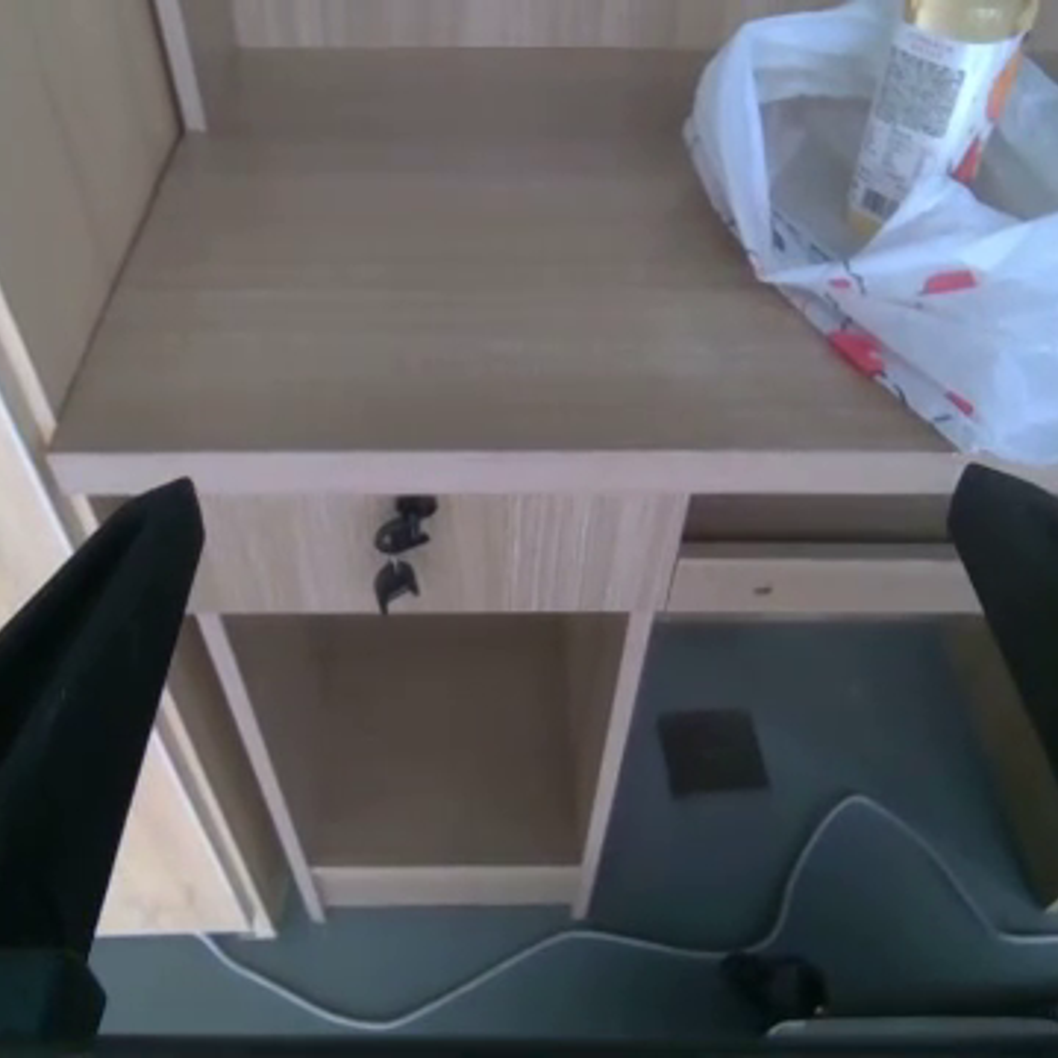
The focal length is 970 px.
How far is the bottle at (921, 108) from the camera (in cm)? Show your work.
Actual size: about 6.7 cm
Endpoints: (876, 92), (990, 132)
Size in the image = sqrt((990 - 876)^2 + (132 - 92)^2) = 121 px
Depth = focal length * actual size / size in the image = 970 * 6.7 / 121 = 53.7 cm
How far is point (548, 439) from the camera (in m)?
0.476
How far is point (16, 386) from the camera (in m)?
0.452
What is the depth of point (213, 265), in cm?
56.9
